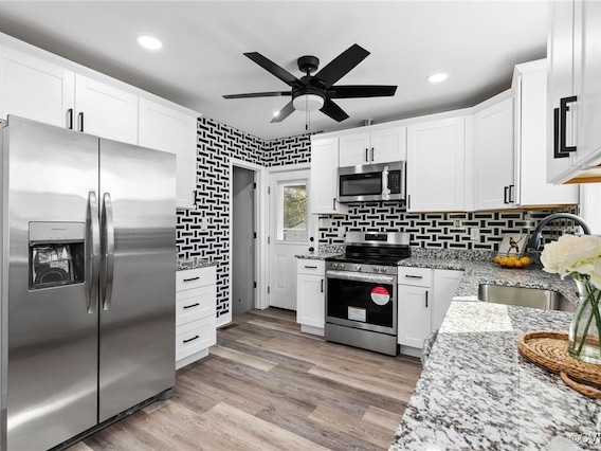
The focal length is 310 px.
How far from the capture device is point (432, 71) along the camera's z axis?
2549 millimetres

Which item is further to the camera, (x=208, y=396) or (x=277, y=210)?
(x=277, y=210)

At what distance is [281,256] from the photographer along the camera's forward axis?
4.58 m

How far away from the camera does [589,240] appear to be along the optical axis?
731 mm

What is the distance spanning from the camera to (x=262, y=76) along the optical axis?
260 cm

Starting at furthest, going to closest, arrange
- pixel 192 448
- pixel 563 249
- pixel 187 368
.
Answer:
1. pixel 187 368
2. pixel 192 448
3. pixel 563 249

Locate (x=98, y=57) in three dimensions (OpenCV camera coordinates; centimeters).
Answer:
(-152, -127, 233)

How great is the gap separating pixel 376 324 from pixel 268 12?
2717 mm

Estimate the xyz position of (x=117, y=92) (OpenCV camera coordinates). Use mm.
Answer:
(-1445, -1051, 2436)

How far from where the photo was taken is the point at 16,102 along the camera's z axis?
1.91 metres

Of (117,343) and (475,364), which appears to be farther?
(117,343)

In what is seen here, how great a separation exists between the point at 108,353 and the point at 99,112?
1.73 meters

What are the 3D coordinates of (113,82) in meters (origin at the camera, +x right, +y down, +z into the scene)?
(-1.45, -1.11, 2.39)

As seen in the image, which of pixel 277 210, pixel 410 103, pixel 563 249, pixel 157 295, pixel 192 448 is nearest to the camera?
pixel 563 249

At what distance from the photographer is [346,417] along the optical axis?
2056 millimetres

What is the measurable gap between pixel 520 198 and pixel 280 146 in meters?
3.05

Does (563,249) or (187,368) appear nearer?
(563,249)

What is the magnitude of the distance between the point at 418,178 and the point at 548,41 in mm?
2093

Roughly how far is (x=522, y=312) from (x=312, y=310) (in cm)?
241

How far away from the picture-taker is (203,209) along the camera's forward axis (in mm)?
3613

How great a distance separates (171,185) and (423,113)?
279 centimetres

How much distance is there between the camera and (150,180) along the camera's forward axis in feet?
6.85

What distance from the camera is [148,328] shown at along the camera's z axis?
6.79ft
